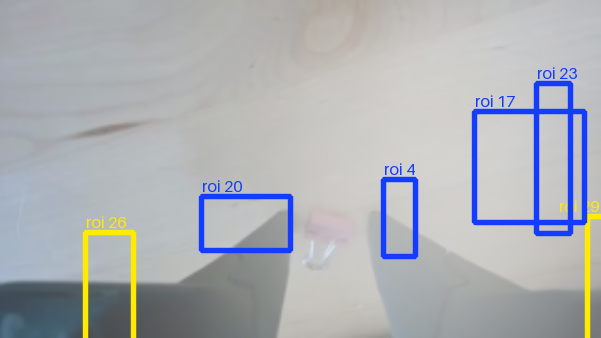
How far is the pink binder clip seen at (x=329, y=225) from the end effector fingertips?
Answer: Distance is 7 millimeters.
